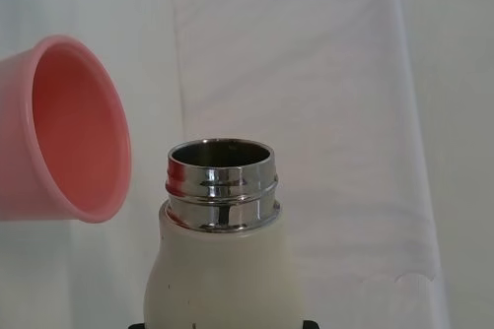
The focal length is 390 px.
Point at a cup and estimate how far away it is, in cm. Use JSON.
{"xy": [28, 140], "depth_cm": 11.1}
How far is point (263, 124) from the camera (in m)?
0.507
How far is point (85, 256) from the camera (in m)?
0.272
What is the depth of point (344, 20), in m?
0.487
